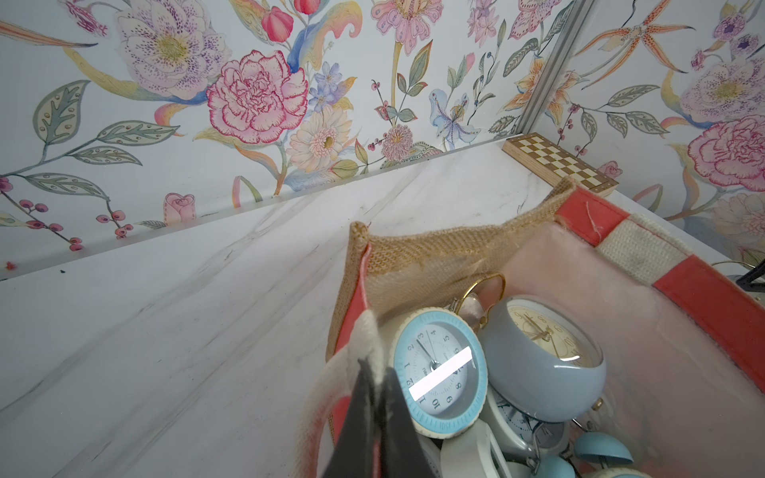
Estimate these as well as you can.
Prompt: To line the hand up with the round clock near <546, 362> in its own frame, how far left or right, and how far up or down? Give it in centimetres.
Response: 11.1 cm to the right, 6.4 cm down

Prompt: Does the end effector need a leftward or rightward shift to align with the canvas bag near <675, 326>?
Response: right

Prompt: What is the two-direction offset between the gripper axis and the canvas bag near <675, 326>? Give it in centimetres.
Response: 19.2 cm to the right, 4.0 cm down

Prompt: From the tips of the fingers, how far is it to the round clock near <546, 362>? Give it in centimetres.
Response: 14.2 cm

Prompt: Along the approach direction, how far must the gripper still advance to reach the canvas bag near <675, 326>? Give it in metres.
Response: 0.066 m

